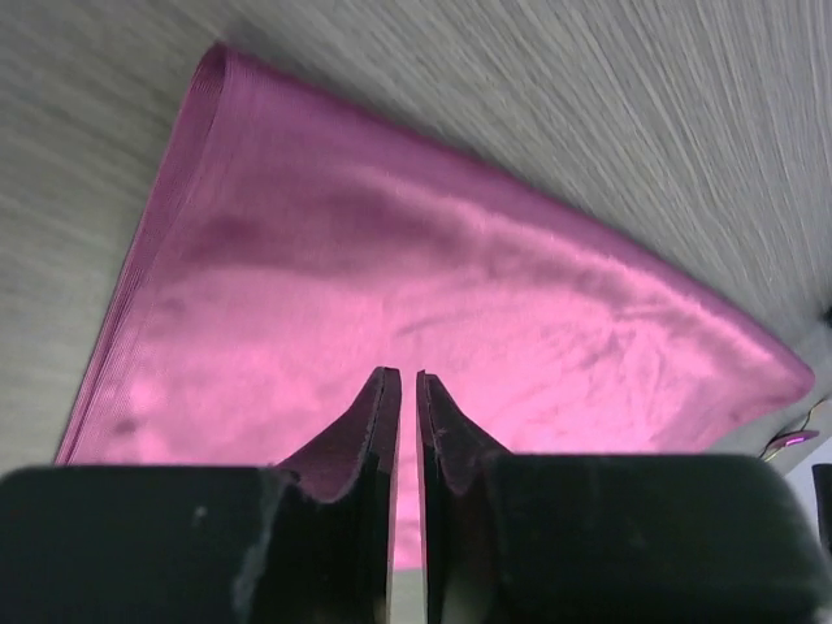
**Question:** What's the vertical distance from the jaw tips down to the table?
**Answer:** roughly 44 mm

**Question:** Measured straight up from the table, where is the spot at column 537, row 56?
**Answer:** roughly 0 mm

